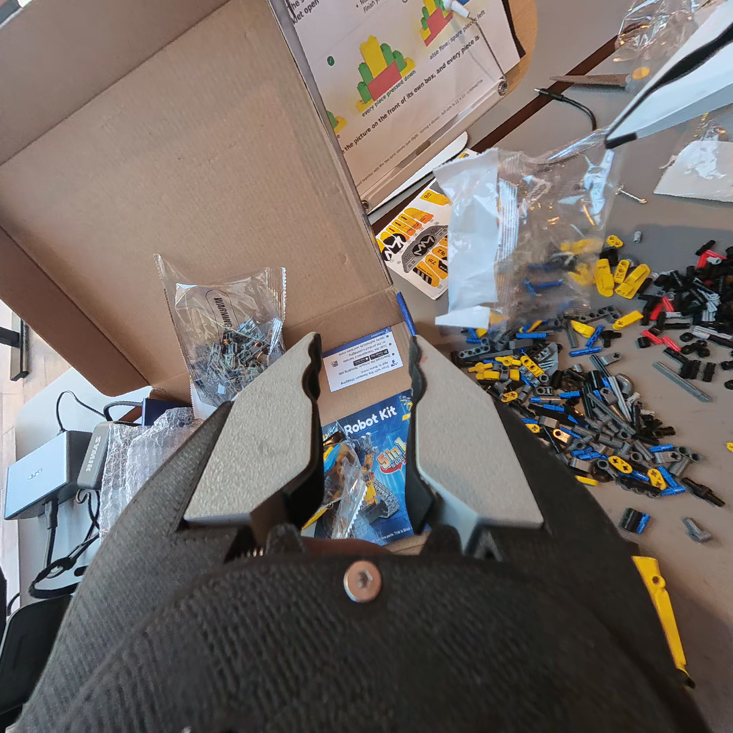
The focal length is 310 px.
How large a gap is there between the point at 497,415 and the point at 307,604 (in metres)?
0.07

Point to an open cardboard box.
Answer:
(198, 178)

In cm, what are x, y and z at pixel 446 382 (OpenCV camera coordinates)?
(2.6, 0.5, 10.1)

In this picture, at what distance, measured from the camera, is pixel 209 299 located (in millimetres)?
261

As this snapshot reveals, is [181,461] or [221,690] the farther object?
[181,461]

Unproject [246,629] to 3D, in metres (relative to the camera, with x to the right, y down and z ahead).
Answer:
(-0.017, 0.038, 0.045)

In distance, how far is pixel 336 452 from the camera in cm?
28.7

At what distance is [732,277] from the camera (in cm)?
26.1

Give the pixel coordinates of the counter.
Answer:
(656, 551)

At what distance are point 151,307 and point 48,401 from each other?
1.218ft

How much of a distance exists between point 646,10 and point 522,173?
384 mm

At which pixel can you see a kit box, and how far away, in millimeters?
(368, 448), 313 millimeters

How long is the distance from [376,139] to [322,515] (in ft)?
1.23

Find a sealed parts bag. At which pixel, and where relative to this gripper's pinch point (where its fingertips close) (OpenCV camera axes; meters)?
[230,329], offset (-0.125, -0.019, 0.132)

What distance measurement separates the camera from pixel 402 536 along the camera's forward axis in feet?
0.91

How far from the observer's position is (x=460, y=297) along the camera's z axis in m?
0.27

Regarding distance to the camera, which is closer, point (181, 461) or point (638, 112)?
point (181, 461)

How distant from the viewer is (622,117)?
182 millimetres

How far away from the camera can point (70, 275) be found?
0.986 ft

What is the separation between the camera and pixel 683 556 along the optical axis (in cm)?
22.5

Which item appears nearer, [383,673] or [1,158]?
[383,673]
